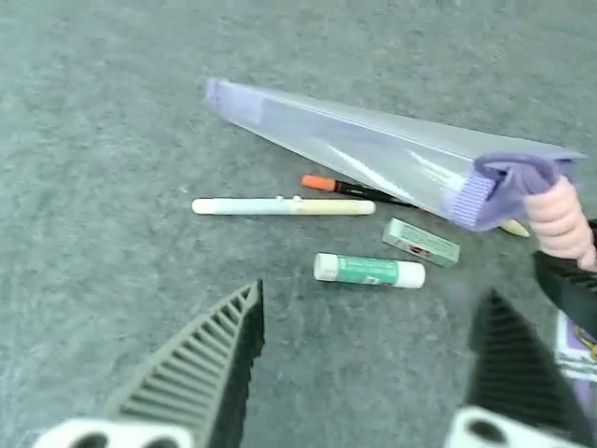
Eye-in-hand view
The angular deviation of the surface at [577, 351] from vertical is 90 degrees.
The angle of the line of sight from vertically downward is 26 degrees.
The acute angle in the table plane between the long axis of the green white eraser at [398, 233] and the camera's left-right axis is 21 degrees.
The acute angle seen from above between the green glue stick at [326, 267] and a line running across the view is 2 degrees.
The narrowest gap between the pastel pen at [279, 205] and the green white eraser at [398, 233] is 1.5 cm.
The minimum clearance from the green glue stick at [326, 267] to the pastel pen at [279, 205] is 3.4 cm.
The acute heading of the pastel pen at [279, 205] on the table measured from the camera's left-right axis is 4 degrees.
